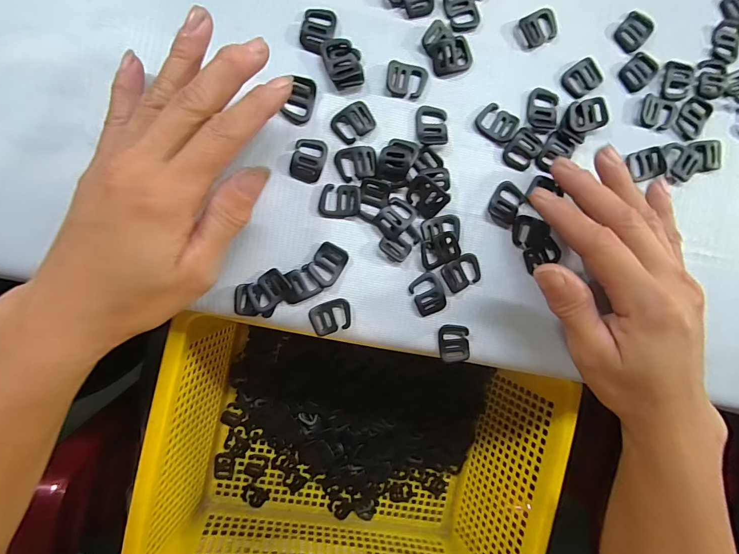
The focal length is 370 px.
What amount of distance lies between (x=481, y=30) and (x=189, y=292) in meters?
0.218

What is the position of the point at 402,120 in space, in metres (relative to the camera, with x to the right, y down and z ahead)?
(0.019, -0.091, 0.213)

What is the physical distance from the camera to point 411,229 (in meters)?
0.214

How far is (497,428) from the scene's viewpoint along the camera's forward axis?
34.9 cm

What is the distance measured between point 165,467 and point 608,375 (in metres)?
0.286

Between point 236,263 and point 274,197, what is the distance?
4.3cm

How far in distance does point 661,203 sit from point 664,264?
0.172 feet

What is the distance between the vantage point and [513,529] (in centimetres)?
31.0

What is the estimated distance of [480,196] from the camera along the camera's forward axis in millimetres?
219

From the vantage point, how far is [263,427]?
34.6 centimetres

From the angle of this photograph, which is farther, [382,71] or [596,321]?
[382,71]

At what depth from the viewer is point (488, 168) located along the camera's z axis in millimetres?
219

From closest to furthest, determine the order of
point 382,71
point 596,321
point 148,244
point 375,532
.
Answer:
point 148,244 < point 596,321 < point 382,71 < point 375,532

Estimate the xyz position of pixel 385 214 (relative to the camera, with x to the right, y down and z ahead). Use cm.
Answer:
(0.9, -3.5, 20.8)

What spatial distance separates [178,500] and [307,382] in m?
0.133

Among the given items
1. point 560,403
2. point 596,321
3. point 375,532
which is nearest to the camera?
point 596,321

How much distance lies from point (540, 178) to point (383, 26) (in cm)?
12.7

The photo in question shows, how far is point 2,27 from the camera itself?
0.612ft

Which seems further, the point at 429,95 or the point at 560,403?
the point at 560,403

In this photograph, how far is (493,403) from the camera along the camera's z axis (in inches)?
14.14

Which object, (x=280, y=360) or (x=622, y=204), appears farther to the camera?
(x=280, y=360)

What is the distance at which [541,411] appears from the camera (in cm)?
30.8

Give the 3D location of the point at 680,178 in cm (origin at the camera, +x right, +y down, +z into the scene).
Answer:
(19.1, -6.1, 23.0)
